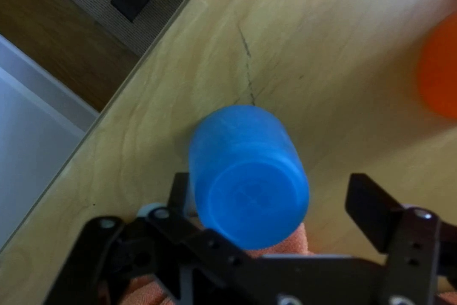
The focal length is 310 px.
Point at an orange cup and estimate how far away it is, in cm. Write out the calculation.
Position in the image: (451, 67)
Endpoints: (447, 17), (447, 117)
Apparent size = 117 − 17 = 100 px
True size ≈ 6.6 cm
Depth = focal length × true size ÷ apparent size = 310 × 6.6 ÷ 100 = 20.5 cm
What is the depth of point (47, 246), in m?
0.255
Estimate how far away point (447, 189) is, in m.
0.240
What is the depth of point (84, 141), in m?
0.235
